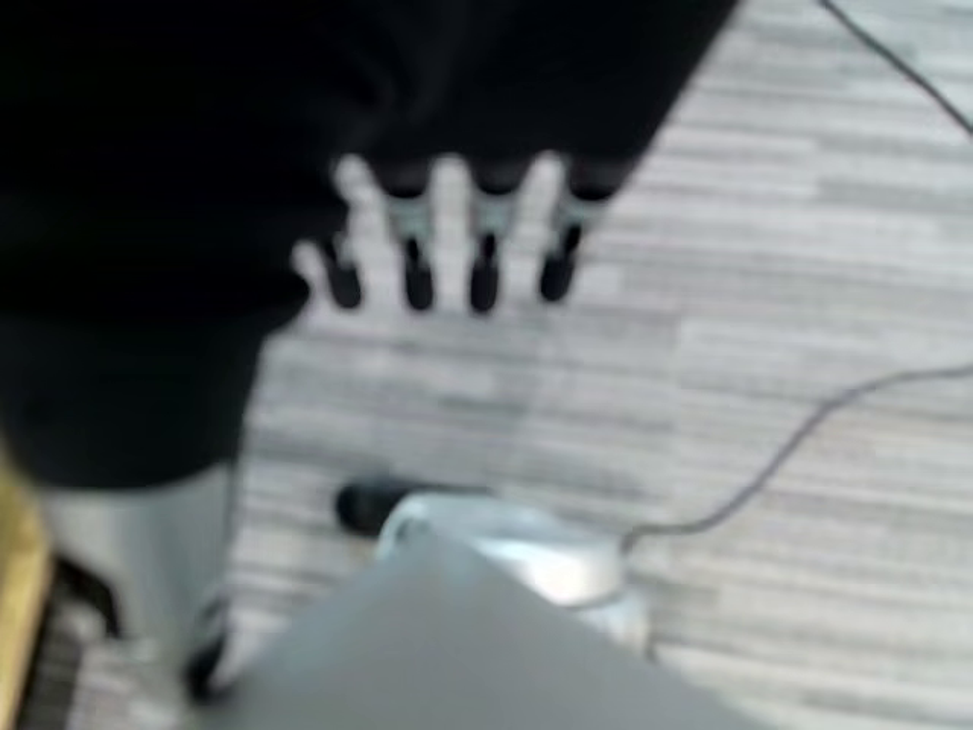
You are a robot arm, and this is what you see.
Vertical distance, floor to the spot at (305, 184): 0.50 m.
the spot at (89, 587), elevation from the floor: 0.46 m.
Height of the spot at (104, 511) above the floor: 0.47 m.
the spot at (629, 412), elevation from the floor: 0.00 m.
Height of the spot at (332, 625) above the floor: 0.34 m.
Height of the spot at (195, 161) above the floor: 0.51 m.
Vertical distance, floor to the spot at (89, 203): 0.51 m.
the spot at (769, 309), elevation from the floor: 0.00 m.
